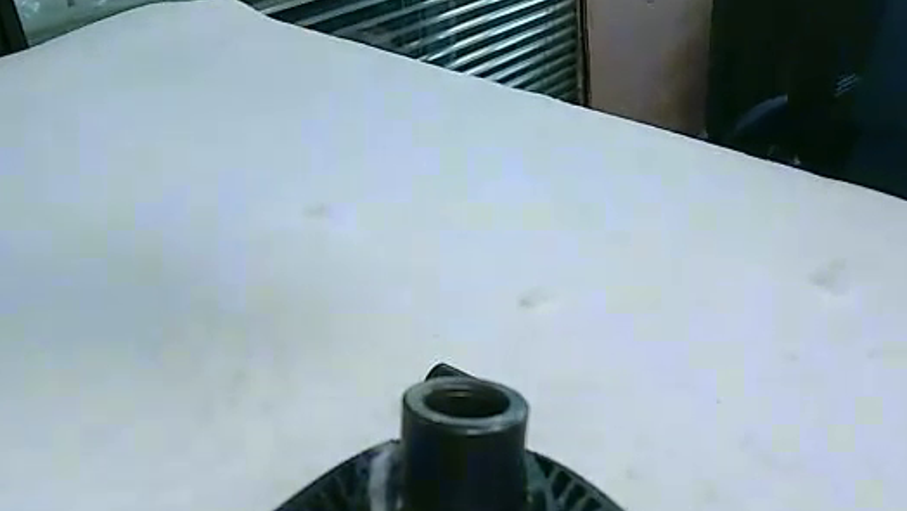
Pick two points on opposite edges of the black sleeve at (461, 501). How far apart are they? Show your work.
Actual size ≈ 2.3 cm
Edges: (387, 495), (525, 507)
Size in the image = sqrt((525 - 387)^2 + (507 - 495)^2) = 139 px
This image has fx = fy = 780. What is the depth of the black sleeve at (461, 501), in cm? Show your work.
Distance from the camera = focal length * actual size / size in the image = 780 * 2.3 / 139 = 12.9 cm
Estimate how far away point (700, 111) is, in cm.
167.6
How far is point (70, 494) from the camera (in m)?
0.260
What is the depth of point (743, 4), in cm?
158.6
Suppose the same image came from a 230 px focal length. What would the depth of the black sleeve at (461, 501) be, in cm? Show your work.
Distance from the camera = focal length * actual size / size in the image = 230 * 2.3 / 139 = 3.8 cm
